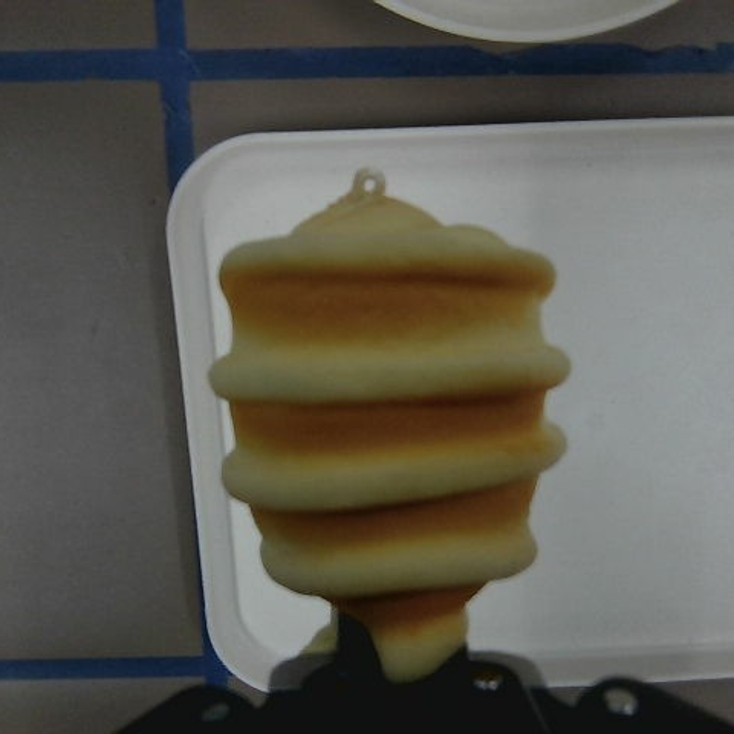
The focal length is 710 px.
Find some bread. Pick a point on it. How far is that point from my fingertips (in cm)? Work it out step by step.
Where the fingertips would meet: at (391, 623), depth ≈ 16.0 cm
Bread: at (389, 370), depth ≈ 11.2 cm
Forward = object depth - fingertip depth = 11.2 - 16.0 = -4.8 cm
Right of the fingertips ≈ -0.4 cm
Down from the fingertips ≈ -5.7 cm
Total distance = √(forward² + right² + down²) = √((-4.8)² + (-0.4)² + (-5.7)²) = 7.5 cm
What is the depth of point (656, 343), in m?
0.27
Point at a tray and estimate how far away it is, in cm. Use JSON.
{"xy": [678, 523], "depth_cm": 28.7}
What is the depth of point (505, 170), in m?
0.25
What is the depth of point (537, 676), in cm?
29.9
